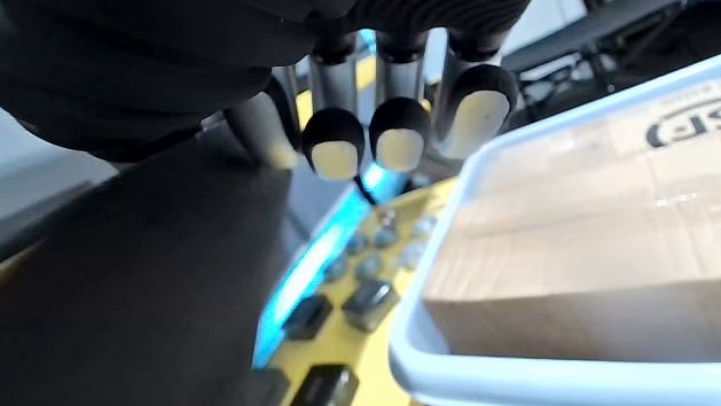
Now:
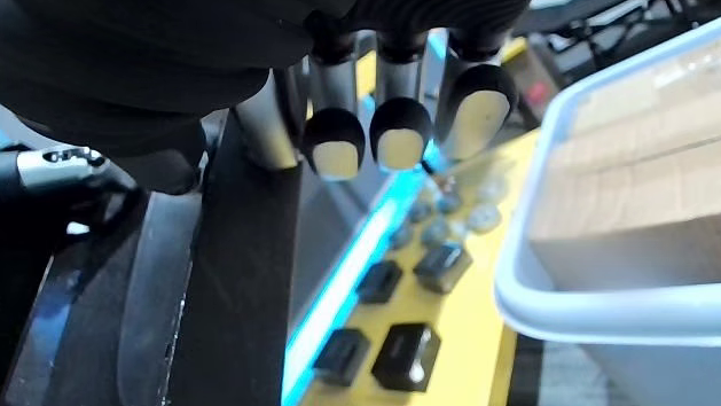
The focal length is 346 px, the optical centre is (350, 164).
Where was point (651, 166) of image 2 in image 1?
[528, 237]
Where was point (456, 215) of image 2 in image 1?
[390, 250]
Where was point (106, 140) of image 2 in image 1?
on the gripper
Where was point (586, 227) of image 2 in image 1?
[467, 292]
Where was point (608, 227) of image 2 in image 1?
[484, 295]
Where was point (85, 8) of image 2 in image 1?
on the gripper
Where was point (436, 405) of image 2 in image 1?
out of view
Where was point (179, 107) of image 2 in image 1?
on the gripper
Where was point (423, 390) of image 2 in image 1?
out of view
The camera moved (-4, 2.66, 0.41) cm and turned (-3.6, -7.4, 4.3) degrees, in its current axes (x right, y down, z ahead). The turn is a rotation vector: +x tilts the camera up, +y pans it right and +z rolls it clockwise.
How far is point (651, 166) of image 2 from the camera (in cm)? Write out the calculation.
Match in image 1: (528, 237)
Lens distortion: small
Without the rotation = (528, 237) rotated by (3.6, 7.4, -4.3) degrees = (591, 203)
Disparity in x = 591 - 651 = -60 px
Pixels from centre = 591 - 350 = 241 px
Depth = (focal length × move right - pixels from centre × move ahead) / disparity = (346 × (-4) - 241 × 0.41) / (-60) = (-1384 - 98.81) / (-60) = -1482.81 / (-60) = 24.7 cm
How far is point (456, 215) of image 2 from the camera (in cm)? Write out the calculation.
Match in image 1: (390, 250)
Lens distortion: small
Without the rotation = (390, 250) rotated by (3.6, 7.4, -4.3) degrees = (441, 224)
Disparity in x = 441 - 456 = -15 px
Pixels from centre = 441 - 350 = 91 px
Depth = (focal length × move right - pixels from centre × move ahead) / disparity = (346 × (-4) - 91 × 0.41) / (-15) = (-1384 - 37.31) / (-15) = -1421.31 / (-15) = 94.8 cm
